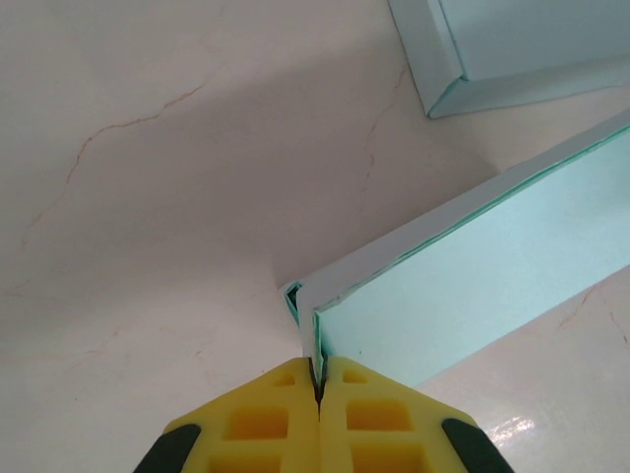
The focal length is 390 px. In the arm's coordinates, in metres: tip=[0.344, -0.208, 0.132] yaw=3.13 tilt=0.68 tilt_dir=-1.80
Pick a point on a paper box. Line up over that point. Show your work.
Paper box: pixel (479, 54)
Going straight down, the gripper lands at: (285, 347)
Offset right in the image ≈ 0.099 m
Offset up in the image ≈ 0.151 m
Image right, in the arm's axes = (cos(yaw), sin(yaw)) = (cos(3.13), sin(3.13)) = (-1.000, 0.012)
Image up, in the arm's axes = (-sin(yaw), cos(yaw)) = (-0.012, -1.000)
Move = offset right × image right + offset up × image up = 0.099 × (-1.000, 0.012) + 0.151 × (-0.012, -1.000) = (-0.101, -0.150) m
Target = tip + move = (0.344, -0.208) + (-0.101, -0.150) = (0.243, -0.358) m
Distance to move = √((-0.101)² + (-0.150)²) = 0.181 m
Lined up already (within 0.02 m)? 0.181 ≥ 0.02, so no
